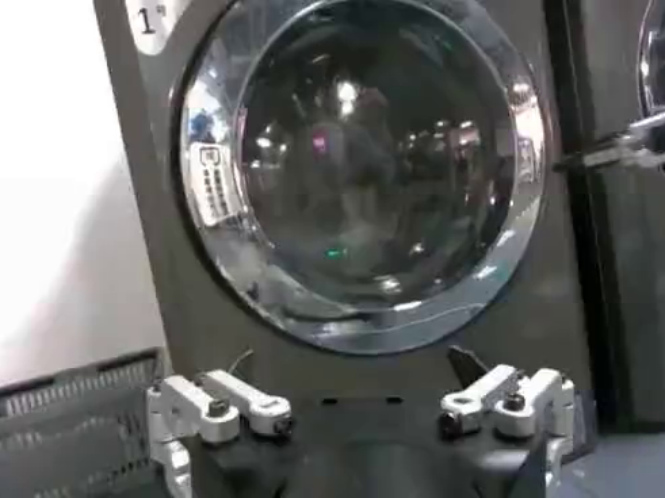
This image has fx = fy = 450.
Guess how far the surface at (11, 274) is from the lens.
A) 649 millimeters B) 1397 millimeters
B
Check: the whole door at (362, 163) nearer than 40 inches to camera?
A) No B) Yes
B
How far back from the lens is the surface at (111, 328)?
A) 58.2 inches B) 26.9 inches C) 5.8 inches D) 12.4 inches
A
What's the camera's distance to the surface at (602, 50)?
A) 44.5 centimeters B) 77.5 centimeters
B
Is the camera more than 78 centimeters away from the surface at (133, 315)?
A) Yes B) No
A
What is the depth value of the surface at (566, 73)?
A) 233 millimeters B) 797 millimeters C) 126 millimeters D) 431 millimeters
B
